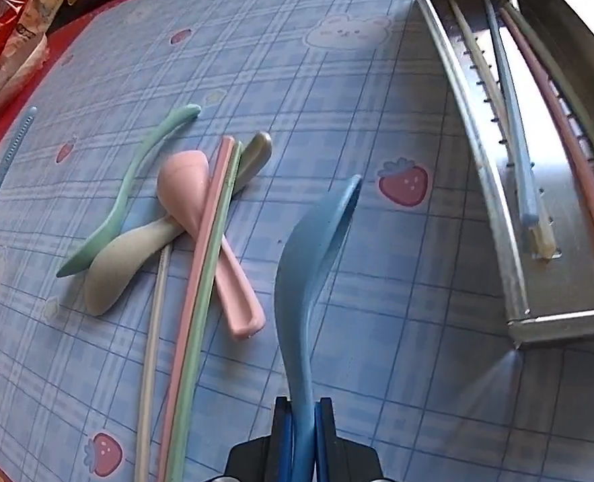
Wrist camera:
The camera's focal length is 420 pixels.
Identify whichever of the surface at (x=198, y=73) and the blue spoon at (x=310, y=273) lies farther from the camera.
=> the surface at (x=198, y=73)
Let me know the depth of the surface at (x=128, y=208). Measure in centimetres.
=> about 27.0 cm
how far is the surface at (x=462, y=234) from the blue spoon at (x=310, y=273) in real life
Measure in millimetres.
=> about 95 mm
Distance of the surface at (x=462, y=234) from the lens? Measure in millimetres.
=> about 175 mm
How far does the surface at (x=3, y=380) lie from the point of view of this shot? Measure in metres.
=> about 0.243 m
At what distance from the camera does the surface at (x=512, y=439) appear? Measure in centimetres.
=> about 12.6 cm
